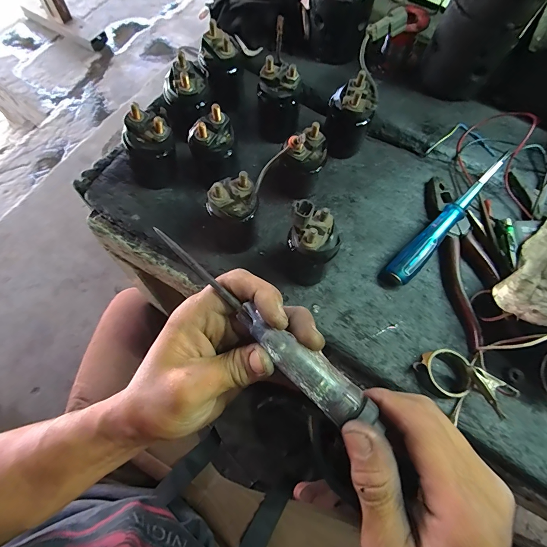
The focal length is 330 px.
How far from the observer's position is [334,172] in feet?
1.34

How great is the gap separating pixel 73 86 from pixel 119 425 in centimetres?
246.3

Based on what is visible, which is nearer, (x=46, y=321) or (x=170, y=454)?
(x=170, y=454)

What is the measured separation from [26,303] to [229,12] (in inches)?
47.90

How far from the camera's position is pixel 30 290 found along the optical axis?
1.23 meters

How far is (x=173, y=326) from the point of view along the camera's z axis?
0.22 metres

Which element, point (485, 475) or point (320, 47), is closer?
point (485, 475)

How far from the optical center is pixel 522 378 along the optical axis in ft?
1.05

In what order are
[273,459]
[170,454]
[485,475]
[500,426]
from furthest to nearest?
1. [273,459]
2. [170,454]
3. [500,426]
4. [485,475]

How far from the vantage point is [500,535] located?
147 mm

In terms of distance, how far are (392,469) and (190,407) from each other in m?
0.12

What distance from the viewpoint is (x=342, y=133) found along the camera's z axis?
386 millimetres

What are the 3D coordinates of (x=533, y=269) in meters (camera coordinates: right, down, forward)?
(0.262, -0.004, 0.334)

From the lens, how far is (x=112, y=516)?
1.200 feet

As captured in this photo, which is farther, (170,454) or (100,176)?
(170,454)

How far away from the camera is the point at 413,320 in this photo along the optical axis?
344 mm

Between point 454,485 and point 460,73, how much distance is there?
0.46 m

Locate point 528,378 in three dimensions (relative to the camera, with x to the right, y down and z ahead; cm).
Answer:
(24.7, 10.2, 32.0)

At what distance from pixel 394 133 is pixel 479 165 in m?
0.11

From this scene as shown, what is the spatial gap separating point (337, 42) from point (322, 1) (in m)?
0.05

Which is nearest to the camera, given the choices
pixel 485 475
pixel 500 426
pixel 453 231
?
pixel 485 475

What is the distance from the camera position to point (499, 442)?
0.30m

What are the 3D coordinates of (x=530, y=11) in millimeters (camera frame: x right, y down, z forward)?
(269, -274, 346)
